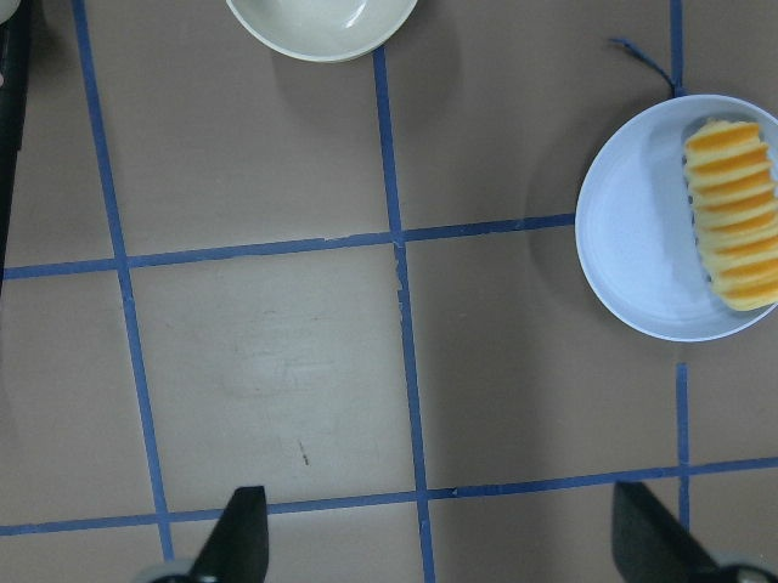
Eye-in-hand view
* **the bread located at (x=737, y=211) side relative to gripper (left/right):** Right.
* **approach-axis distance from the gripper tips to the bread located at (x=737, y=211):** 29.0 cm.
* **Up/down (gripper camera) from the tool axis to the bread located at (x=737, y=211):** Up.
